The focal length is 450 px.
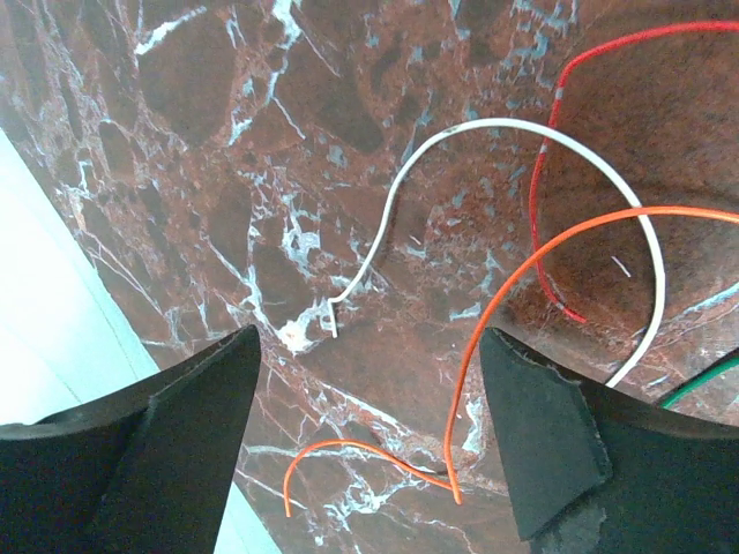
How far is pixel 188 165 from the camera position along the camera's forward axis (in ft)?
0.724

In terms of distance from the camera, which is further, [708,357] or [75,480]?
[708,357]

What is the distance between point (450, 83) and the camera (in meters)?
0.130

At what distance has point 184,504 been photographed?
0.091 meters

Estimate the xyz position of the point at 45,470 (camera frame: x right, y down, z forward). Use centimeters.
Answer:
(-3.9, 2.3, 5.3)

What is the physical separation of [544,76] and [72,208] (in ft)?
1.102

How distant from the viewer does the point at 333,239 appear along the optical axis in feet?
0.607

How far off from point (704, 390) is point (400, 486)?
15.5cm

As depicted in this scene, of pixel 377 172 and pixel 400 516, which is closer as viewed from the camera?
pixel 377 172

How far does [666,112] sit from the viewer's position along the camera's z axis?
104 millimetres

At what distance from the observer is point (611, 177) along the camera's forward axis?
0.113m

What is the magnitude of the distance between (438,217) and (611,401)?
0.273 feet

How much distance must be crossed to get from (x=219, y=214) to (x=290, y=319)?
0.205ft

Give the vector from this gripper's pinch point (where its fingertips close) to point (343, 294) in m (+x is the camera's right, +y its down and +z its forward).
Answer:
(-0.006, -0.011, 0.046)

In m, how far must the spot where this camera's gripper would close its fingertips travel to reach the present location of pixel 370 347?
0.053

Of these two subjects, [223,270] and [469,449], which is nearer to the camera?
[469,449]

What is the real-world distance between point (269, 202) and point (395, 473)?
15.0 centimetres

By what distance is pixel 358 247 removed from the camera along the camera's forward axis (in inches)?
7.04

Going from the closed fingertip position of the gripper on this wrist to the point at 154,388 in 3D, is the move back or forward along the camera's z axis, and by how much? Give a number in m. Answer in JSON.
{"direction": "back", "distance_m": 0.057}

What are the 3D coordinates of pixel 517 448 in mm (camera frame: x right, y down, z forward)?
(37, 43, 114)

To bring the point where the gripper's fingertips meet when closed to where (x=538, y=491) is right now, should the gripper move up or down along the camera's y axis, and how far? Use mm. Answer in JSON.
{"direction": "down", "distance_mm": 29}

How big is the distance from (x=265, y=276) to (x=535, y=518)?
161mm

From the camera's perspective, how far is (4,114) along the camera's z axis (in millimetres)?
322

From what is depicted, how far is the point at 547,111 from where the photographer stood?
118 mm

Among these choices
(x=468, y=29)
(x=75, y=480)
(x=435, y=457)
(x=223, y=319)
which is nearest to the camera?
(x=75, y=480)

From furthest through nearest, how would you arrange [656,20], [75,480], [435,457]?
[435,457], [656,20], [75,480]

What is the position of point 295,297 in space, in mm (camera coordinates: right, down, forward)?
(-36, 9, 216)
